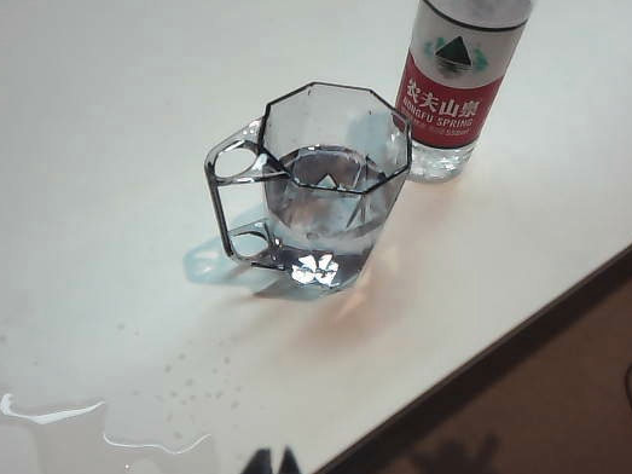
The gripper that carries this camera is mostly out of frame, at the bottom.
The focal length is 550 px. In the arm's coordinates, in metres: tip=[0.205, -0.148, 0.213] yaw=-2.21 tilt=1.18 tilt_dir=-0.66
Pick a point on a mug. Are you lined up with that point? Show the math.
Mug: pixel (325, 190)
Going straight down, the gripper lands: below the picture
Gap right in the picture ≈ 0.012 m
Gap up in the picture ≈ 0.160 m
Picture right, in the arm's axes = (cos(yaw), sin(yaw)) = (cos(-2.21), sin(-2.21)) = (-0.597, -0.803)
Picture up, in the arm's axes = (-sin(yaw), cos(yaw)) = (0.803, -0.597)
Move = gap right × picture right + gap up × picture up = 0.012 × (-0.597, -0.803) + 0.160 × (0.803, -0.597) = (0.121, -0.105) m
Target = tip + move = (0.205, -0.148) + (0.121, -0.105) = (0.326, -0.253) m
Length of the move = √(0.121² + (-0.105)²) = 0.160 m
Lined up (within 0.02 m)? 0.160 ≥ 0.02, so no
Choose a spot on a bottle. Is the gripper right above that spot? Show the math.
Bottle: pixel (459, 74)
Going straight down, the gripper lands: below the picture
Gap right in the picture ≈ 0.093 m
Gap up in the picture ≈ 0.266 m
Picture right, in the arm's axes = (cos(yaw), sin(yaw)) = (cos(-2.21), sin(-2.21)) = (-0.597, -0.803)
Picture up, in the arm's axes = (-sin(yaw), cos(yaw)) = (0.803, -0.597)
Move = gap right × picture right + gap up × picture up = 0.093 × (-0.597, -0.803) + 0.266 × (0.803, -0.597) = (0.158, -0.233) m
Target = tip + move = (0.205, -0.148) + (0.158, -0.233) = (0.363, -0.381) m
Length of the move = √(0.158² + (-0.233)²) = 0.282 m
Lined up (within 0.02 m)? 0.282 ≥ 0.02, so no
